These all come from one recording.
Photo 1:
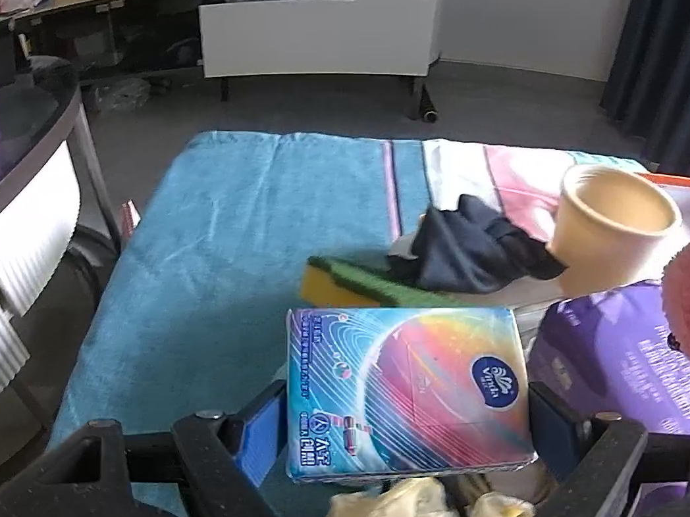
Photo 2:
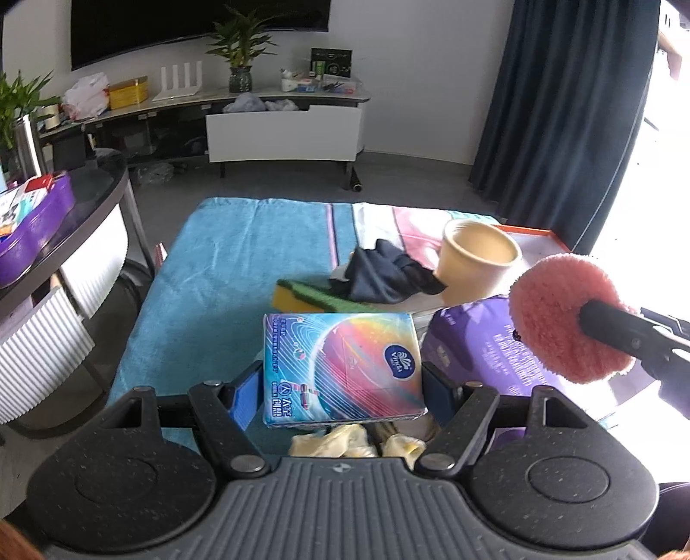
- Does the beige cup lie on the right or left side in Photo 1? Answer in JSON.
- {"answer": "right"}
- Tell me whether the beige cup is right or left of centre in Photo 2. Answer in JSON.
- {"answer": "right"}
